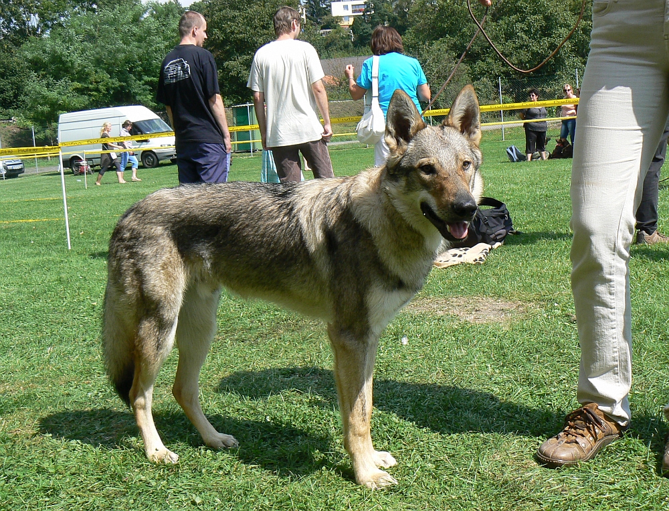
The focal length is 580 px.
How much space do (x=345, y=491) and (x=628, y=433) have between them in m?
1.45

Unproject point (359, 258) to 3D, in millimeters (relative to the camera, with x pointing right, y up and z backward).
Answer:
(125, -17, -2863)

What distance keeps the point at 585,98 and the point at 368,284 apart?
1.36 m

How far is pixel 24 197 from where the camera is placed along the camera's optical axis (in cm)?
1689

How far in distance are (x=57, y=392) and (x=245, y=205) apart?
6.29 feet

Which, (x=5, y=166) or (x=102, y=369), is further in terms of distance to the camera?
(x=5, y=166)

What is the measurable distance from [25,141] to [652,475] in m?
39.1

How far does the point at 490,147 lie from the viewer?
2331 cm

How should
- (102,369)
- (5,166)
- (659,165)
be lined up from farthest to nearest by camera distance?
(5,166) > (659,165) > (102,369)

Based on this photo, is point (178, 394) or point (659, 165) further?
point (659, 165)

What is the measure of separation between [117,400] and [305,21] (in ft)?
164

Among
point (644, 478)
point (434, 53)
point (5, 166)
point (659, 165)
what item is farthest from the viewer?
point (434, 53)

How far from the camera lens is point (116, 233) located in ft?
10.5

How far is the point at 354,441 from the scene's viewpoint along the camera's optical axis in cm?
280

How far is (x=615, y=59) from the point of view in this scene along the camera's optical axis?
103 inches

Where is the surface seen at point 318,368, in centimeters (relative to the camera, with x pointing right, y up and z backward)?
(-11, -81, -410)

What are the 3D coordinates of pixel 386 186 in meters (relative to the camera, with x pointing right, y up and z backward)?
(0.27, 0.35, -2.96)

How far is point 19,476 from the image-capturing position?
2.90 metres

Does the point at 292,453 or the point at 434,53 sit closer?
the point at 292,453

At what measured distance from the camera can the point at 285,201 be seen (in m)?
3.21

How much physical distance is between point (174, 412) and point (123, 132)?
22.1 metres

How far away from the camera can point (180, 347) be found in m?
3.40

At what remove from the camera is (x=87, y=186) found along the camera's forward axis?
19.6 metres
